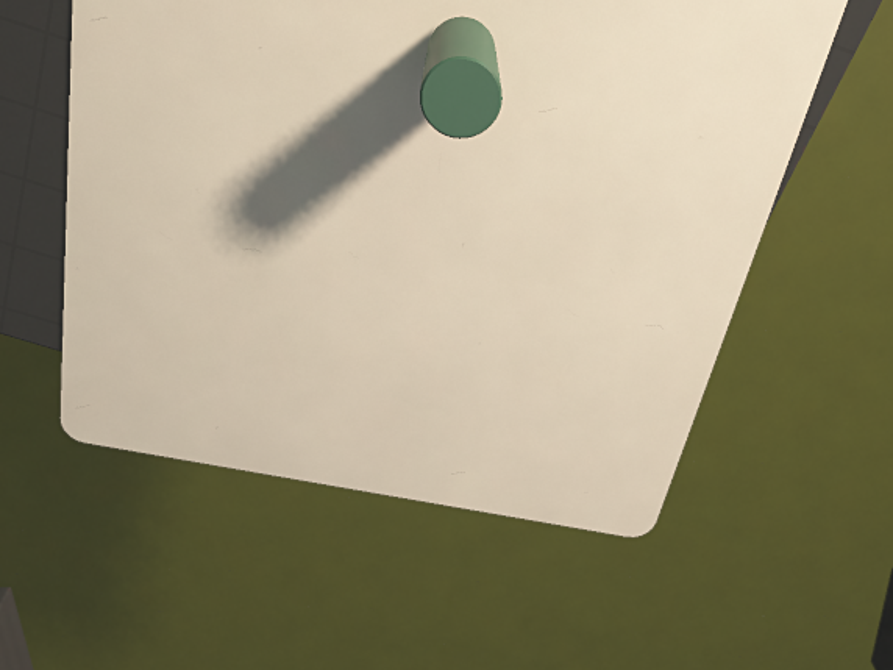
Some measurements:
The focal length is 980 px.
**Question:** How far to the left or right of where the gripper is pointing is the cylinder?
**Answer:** right by 8 millimeters

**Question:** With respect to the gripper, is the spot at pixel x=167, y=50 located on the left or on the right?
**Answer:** left

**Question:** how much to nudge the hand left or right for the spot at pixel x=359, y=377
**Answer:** left by 40 millimeters

